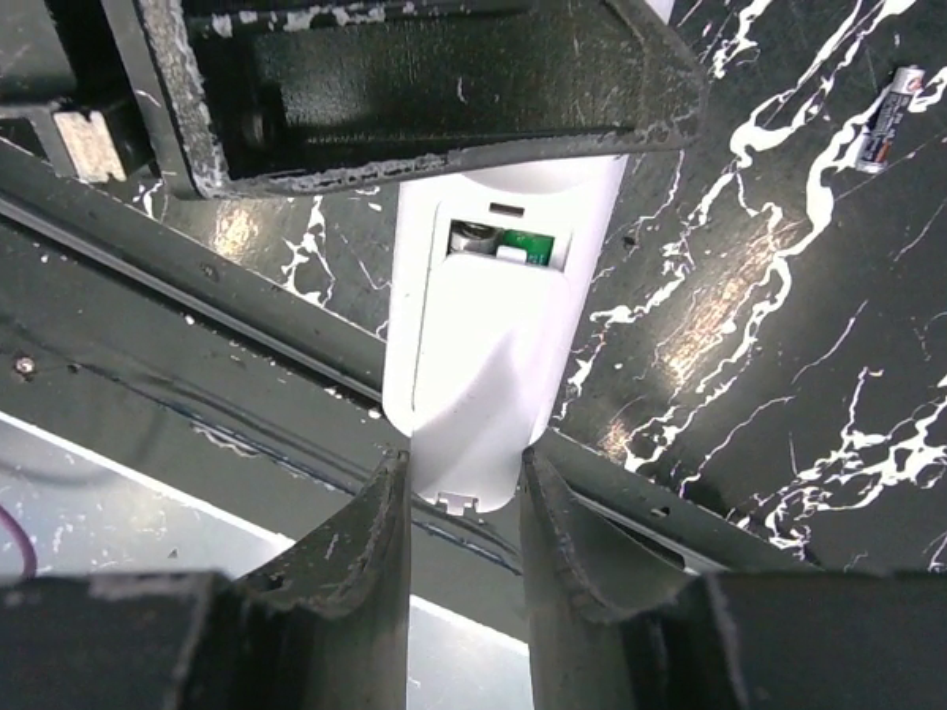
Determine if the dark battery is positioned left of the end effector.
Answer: No
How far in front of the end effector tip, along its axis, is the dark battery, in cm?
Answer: 18.0 cm
